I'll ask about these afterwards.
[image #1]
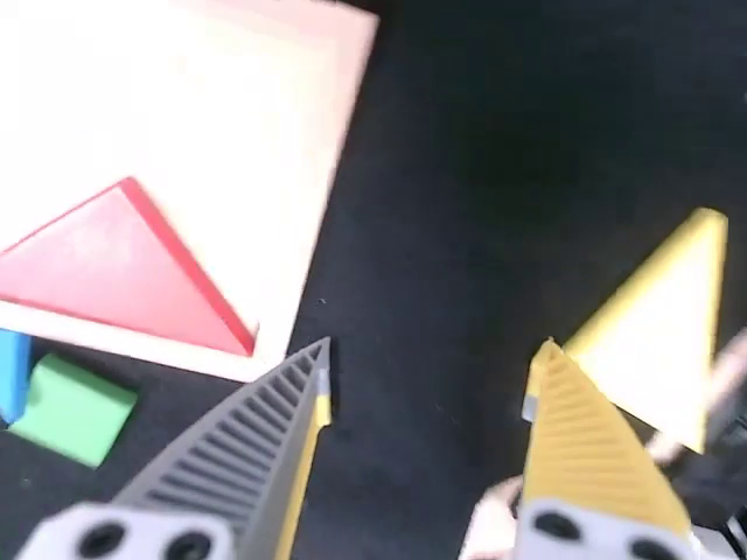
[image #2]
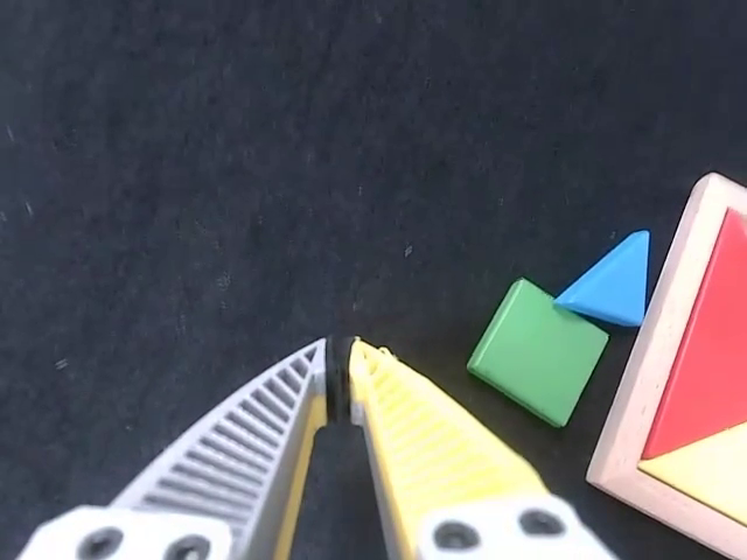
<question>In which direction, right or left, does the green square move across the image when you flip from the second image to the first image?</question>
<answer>left</answer>
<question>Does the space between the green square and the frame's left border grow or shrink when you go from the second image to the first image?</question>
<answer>shrink</answer>
